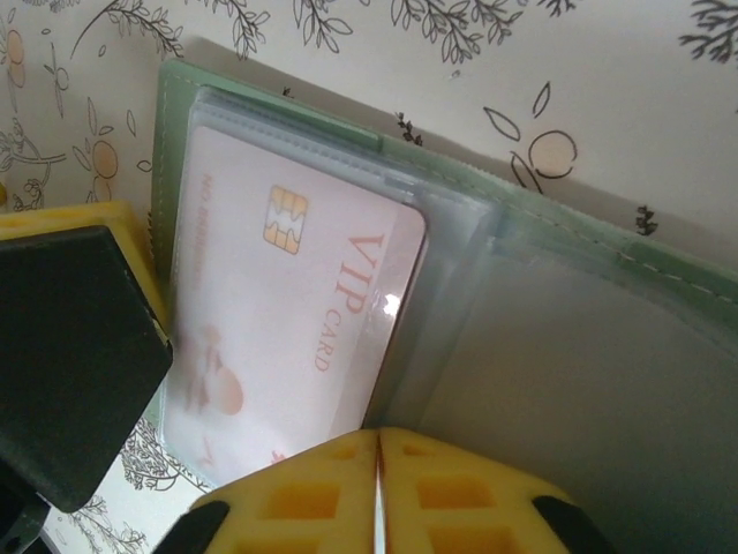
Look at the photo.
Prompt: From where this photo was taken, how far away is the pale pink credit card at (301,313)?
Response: The depth is 3.6 inches.

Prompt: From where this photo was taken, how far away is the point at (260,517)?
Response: The depth is 2.4 inches.

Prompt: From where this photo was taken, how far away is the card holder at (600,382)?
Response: The depth is 2.8 inches.

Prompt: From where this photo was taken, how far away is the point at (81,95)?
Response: The depth is 5.2 inches.

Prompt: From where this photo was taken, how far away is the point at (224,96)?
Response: The depth is 3.9 inches.

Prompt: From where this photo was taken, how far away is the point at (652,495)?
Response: The depth is 2.8 inches.

